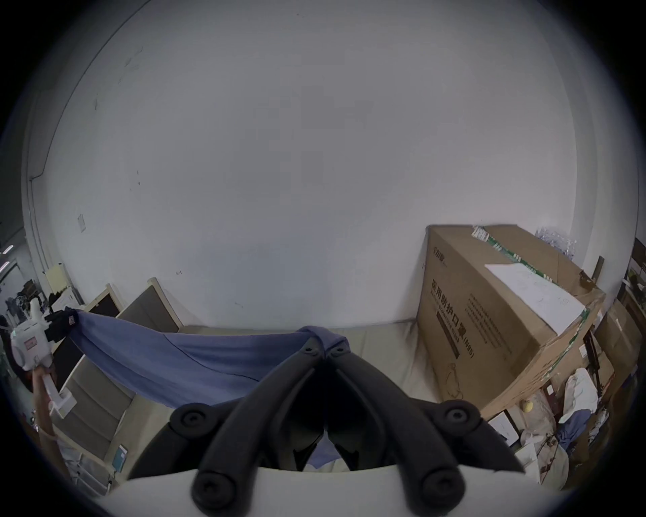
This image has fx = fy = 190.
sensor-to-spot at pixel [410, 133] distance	53 cm
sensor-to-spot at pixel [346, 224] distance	71 cm
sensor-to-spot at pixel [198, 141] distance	57 cm
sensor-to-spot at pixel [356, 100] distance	49 cm
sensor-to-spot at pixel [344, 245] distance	74 cm
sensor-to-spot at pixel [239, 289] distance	89 cm
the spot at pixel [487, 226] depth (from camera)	64 cm
